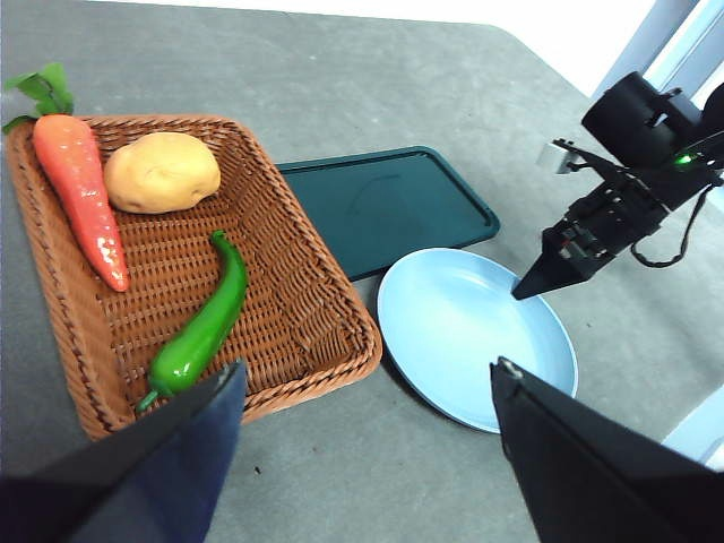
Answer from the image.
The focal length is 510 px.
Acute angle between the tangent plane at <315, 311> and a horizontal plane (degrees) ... 65 deg
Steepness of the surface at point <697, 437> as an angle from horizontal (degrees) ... 2 deg
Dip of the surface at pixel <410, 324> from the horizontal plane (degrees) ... 5 deg
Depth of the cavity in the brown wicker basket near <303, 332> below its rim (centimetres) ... 5.3 cm
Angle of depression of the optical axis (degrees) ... 45 deg
